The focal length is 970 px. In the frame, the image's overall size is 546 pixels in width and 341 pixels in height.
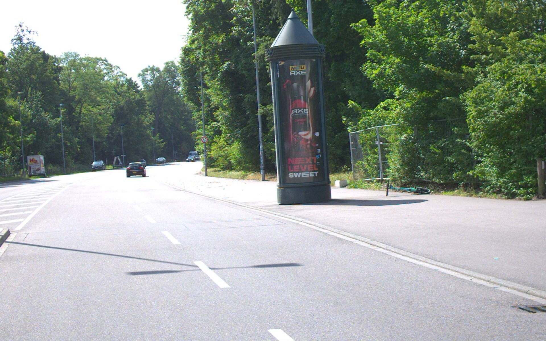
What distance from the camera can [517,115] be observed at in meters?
22.9

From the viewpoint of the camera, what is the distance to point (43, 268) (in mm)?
14609

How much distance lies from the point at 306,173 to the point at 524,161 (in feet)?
21.1

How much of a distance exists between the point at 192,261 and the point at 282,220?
763 centimetres

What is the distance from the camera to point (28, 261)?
15672 mm

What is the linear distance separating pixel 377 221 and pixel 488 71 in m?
7.61

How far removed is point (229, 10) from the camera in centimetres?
5968

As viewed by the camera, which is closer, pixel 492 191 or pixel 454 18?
pixel 492 191

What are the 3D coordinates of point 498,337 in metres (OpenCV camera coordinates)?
(1.94, 1.45, 8.31)

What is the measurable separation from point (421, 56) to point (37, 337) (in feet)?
71.1

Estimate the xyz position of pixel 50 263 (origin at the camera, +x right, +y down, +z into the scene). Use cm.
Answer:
(-345, 150, 1524)

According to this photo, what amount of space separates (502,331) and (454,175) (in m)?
19.3

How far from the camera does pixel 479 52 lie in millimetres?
28134

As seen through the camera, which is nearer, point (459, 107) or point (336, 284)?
point (336, 284)

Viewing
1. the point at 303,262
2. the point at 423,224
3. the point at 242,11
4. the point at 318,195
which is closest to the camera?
the point at 303,262

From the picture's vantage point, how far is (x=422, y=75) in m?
27.7

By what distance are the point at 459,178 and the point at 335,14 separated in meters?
17.8

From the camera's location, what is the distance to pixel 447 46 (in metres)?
27.0

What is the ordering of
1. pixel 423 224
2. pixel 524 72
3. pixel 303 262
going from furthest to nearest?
pixel 524 72
pixel 423 224
pixel 303 262

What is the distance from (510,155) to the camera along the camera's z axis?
76.7 ft

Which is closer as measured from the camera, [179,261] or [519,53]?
[179,261]

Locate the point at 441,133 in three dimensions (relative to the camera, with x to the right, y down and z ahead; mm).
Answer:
(5067, -985, 29018)

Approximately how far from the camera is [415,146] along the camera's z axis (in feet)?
97.3
